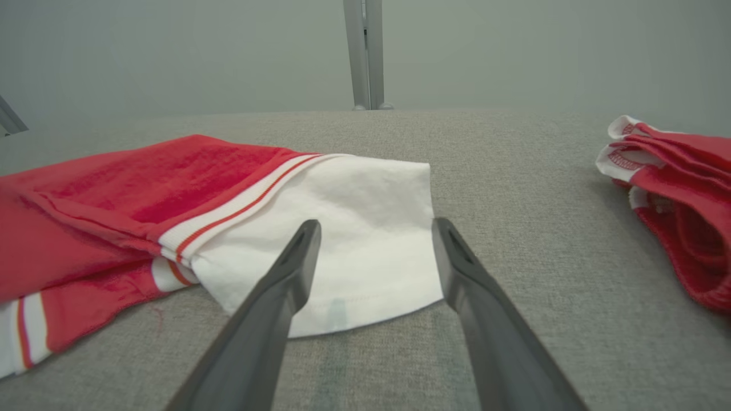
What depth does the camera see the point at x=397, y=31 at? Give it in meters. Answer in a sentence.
From the viewpoint of this photo, the point at x=397, y=31 is 0.47 metres away.
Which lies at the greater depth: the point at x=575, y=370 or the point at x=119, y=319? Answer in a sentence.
Seen from the camera, of the point at x=575, y=370 and the point at x=119, y=319 the further one is the point at x=119, y=319.
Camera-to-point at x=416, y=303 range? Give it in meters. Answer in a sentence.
The camera sees the point at x=416, y=303 at a depth of 0.14 metres.
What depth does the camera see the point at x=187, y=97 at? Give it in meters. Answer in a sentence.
The point at x=187, y=97 lies at roughly 0.57 metres from the camera.
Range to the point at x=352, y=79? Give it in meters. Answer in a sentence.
The z-distance from the camera to the point at x=352, y=79 is 0.52 metres.
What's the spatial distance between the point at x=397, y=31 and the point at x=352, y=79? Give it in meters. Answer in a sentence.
A straight line from the point at x=397, y=31 to the point at x=352, y=79 would be 0.11 metres long.
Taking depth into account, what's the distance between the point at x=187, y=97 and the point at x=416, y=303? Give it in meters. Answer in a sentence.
Between the point at x=187, y=97 and the point at x=416, y=303, the distance is 0.64 metres.
